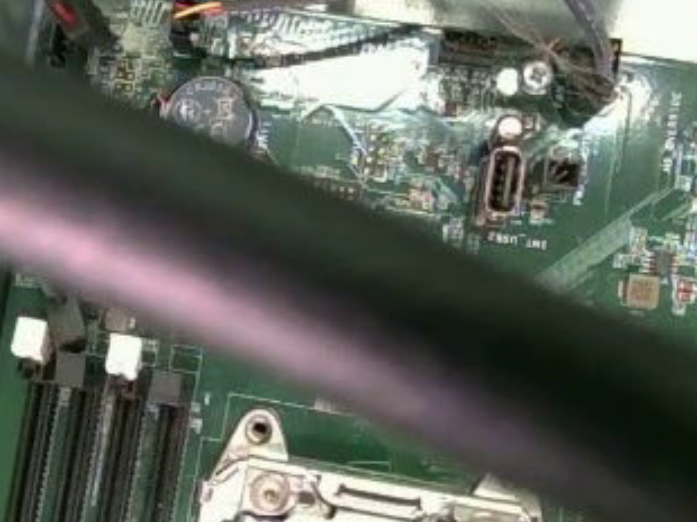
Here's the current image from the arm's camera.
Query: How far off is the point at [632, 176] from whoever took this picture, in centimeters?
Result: 20.5 cm
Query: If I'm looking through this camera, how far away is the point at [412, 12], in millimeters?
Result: 220 mm
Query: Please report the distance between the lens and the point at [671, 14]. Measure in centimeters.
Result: 22.2 cm
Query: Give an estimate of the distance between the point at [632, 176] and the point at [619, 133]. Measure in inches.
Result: 0.4 in
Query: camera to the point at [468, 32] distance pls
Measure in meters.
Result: 0.203 m
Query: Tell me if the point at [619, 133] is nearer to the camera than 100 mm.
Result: no
